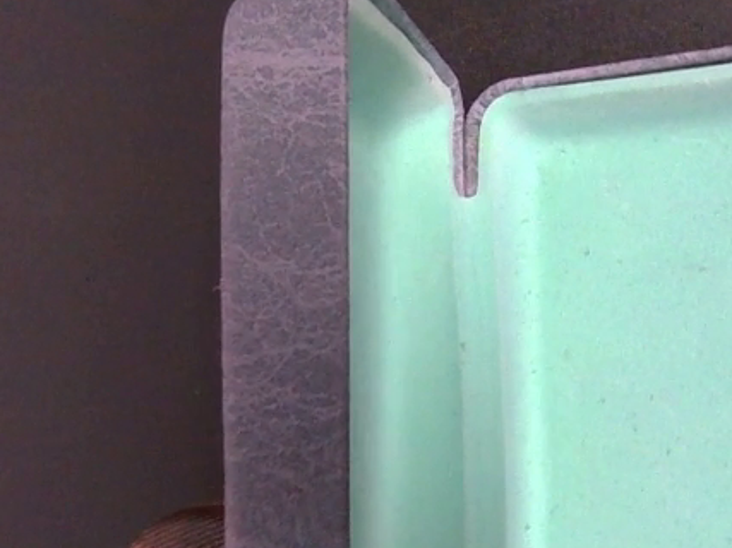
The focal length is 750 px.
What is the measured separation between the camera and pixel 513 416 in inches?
6.00

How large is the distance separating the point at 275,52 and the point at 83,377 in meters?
0.141

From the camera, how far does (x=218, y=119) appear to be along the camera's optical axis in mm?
180

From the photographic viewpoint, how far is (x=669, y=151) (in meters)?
0.143

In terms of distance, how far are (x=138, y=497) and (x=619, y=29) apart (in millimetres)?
157

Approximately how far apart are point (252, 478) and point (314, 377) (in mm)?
14

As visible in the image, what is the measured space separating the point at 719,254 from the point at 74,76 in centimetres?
15.9

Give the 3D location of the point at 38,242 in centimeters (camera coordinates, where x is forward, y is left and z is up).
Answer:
(20.1, 9.2, 0.9)

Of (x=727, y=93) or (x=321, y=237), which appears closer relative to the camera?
(x=321, y=237)

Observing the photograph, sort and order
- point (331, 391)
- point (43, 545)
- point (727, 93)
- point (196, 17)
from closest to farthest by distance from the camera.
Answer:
1. point (331, 391)
2. point (727, 93)
3. point (196, 17)
4. point (43, 545)

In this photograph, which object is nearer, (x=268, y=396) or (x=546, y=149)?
(x=268, y=396)

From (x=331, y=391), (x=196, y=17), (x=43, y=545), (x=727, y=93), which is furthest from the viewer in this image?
(x=43, y=545)

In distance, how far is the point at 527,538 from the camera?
0.501 ft

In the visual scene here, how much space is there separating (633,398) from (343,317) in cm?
8.6

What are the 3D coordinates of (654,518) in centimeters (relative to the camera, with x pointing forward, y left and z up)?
(14.5, -5.4, -4.6)

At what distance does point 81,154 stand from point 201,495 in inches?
3.77

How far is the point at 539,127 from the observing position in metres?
0.147

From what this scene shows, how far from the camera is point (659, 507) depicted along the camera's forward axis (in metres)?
0.145

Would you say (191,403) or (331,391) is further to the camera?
(191,403)

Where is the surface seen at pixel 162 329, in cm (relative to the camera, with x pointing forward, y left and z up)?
(18.7, 5.3, -1.4)

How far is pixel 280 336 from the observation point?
8.3 cm

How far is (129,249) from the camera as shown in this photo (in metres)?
0.190

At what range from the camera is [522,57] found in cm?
15.4
